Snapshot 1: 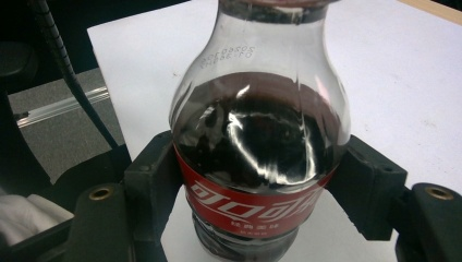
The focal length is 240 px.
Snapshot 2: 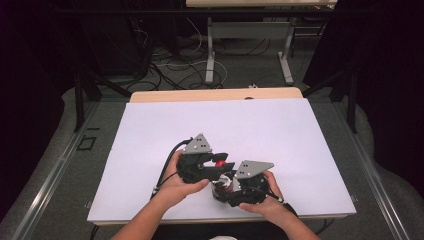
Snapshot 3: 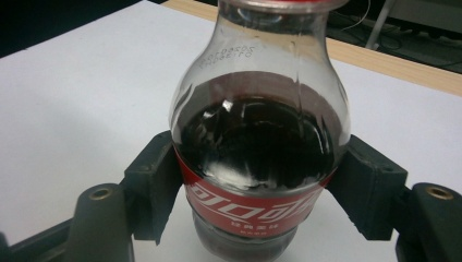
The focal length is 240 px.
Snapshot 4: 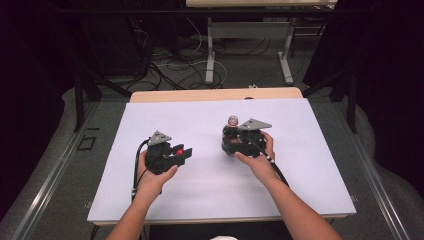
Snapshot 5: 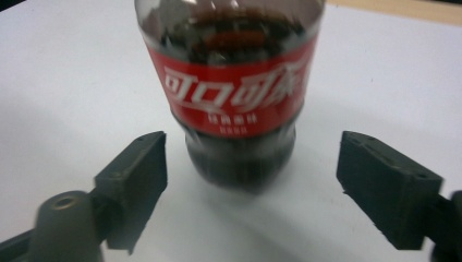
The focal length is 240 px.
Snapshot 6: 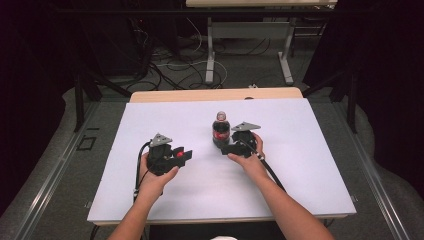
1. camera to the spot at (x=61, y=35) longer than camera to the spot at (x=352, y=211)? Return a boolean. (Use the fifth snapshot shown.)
True
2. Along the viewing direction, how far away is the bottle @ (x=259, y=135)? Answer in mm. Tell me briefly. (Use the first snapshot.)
Maybe 69 millimetres.
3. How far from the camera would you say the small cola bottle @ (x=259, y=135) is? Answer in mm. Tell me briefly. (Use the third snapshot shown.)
Its depth is about 65 millimetres.
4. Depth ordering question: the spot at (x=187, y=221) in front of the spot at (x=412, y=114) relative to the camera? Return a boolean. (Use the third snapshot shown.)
True
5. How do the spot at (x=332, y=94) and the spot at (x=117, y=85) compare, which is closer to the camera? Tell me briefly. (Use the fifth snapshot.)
The spot at (x=332, y=94) is closer to the camera.
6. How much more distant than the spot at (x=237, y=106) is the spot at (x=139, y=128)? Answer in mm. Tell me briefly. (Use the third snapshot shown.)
About 193 millimetres further away.
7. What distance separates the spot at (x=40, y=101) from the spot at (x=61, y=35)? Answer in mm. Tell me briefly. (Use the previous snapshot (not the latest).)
My estimate is 124 millimetres.
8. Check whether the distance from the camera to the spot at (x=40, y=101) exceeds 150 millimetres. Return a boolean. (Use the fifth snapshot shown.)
True
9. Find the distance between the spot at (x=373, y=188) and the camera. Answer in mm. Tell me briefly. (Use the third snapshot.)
About 72 millimetres.
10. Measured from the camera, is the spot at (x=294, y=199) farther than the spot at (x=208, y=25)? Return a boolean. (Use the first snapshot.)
False
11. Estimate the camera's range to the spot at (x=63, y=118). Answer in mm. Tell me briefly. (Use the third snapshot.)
Its depth is about 273 millimetres.
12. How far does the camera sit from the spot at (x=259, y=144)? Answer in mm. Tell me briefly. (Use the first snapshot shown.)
Estimated at 70 millimetres.
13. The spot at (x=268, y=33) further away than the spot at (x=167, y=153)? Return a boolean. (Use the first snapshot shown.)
False
